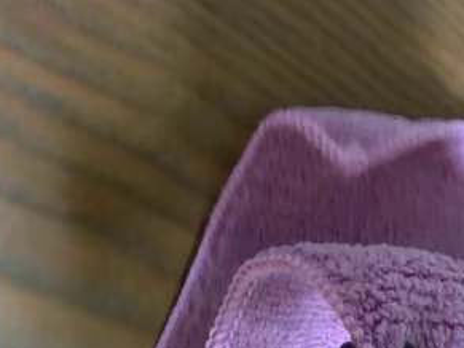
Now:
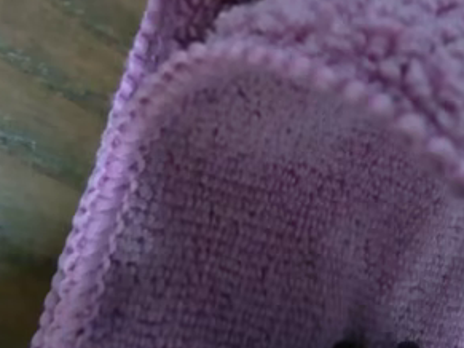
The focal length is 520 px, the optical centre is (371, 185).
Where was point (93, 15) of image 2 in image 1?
[204, 146]
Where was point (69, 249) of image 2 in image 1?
[195, 263]
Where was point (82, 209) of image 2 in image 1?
[202, 244]
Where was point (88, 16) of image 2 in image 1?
[202, 147]
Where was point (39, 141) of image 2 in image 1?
[177, 209]
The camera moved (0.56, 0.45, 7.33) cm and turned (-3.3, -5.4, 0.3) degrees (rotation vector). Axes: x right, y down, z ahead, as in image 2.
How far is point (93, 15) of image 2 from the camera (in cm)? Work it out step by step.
In image 1: (204, 146)
Lens distortion: small
With the camera's turn undone = (204, 146) rotated by (3.3, 5.4, -0.3) degrees = (256, 118)
Parallax in x = 256 - 93 = 163 px
Pixels from centre = 256 - 371 = -115 px
Depth = (focal length * move right - pixels from centre * move ahead) / parallax = (520 * 0.56 - (-115) * 7.33) / 163 = (291.2 - (-842.95)) / 163 = 1134.15 / 163 = 7.0 cm
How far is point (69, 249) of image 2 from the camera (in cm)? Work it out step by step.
In image 1: (195, 263)
Lens distortion: small
With the camera's turn undone = (195, 263) rotated by (3.3, 5.4, -0.3) degrees = (249, 232)
Parallax in x = 249 - 69 = 180 px
Pixels from centre = 249 - 371 = -122 px
Depth = (focal length * move right - pixels from centre * move ahead) / parallax = (520 * 0.56 - (-122) * 7.33) / 180 = (291.2 - (-894.26)) / 180 = 1185.46 / 180 = 6.6 cm
